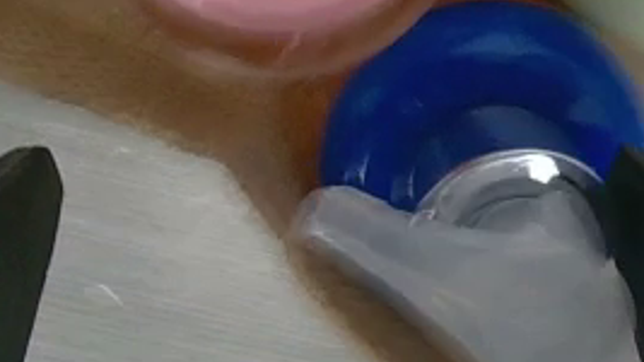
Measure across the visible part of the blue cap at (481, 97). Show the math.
Actual size ≈ 4.9 cm
Opposite edges: (327, 121), (623, 76)
Apparent size = √((623 − 327)² + (121 − 76)²) = 299 px
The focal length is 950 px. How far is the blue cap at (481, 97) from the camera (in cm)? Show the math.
Distance from the camera = focal length × actual size / apparent size = 950 × 4.9 / 299 = 15.6 cm
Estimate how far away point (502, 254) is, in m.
0.119
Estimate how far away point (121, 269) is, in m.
0.308
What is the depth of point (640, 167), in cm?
13.5
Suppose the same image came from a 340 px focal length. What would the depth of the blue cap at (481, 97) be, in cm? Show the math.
Distance from the camera = focal length × actual size / apparent size = 340 × 4.9 / 299 = 5.6 cm
